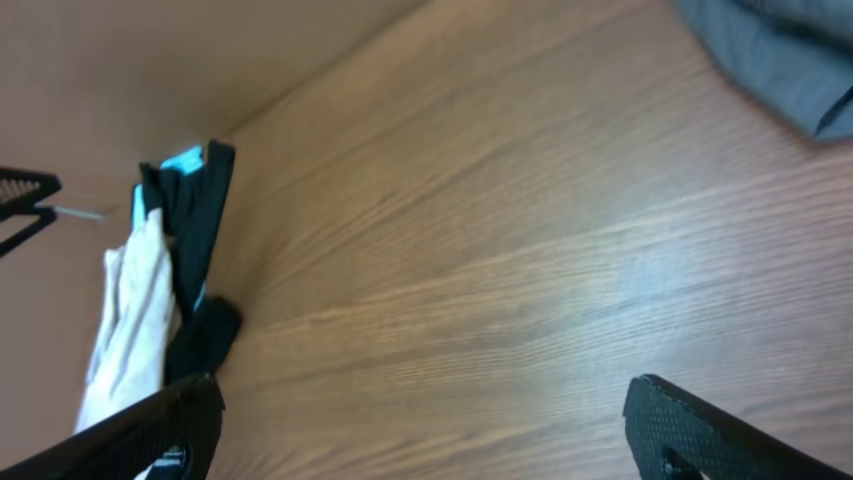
Tell me the horizontal and vertical moves to align the end effector with the grey cloth seen at x=780, y=59. In millimeters, please. Answer: Right 267 mm, up 60 mm
how far till the fingertips are even with the grey cloth seen at x=780, y=59
In millimeters, please. Answer: 279 mm
